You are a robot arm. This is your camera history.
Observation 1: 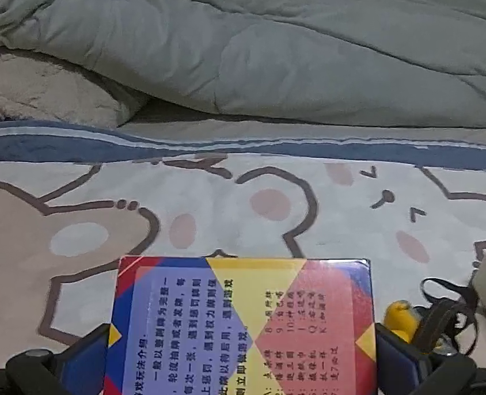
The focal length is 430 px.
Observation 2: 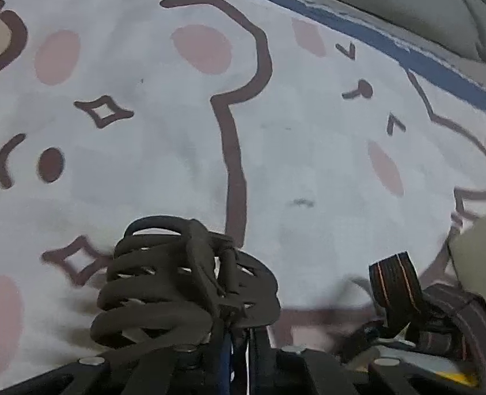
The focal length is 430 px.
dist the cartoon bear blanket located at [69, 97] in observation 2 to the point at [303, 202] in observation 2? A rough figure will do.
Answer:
157 millimetres or so.
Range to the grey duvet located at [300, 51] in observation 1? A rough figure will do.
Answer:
677 millimetres, roughly.
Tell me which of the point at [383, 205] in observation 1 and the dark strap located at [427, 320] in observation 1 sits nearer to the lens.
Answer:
The dark strap located at [427, 320] in observation 1, by the look of it.
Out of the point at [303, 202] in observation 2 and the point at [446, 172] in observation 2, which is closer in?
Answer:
The point at [303, 202] in observation 2 is nearer.
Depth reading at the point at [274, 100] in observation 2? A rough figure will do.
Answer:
The depth is 301 millimetres.
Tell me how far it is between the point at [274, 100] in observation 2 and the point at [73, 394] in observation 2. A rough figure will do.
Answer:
Just about 257 millimetres.
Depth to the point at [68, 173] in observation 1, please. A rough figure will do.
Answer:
Around 500 millimetres.
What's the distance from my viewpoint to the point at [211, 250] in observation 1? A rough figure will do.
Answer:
The depth is 436 millimetres.
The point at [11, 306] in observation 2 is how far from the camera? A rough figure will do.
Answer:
Estimated at 166 millimetres.
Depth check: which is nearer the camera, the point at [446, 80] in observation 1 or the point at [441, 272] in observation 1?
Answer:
The point at [441, 272] in observation 1 sits closer.
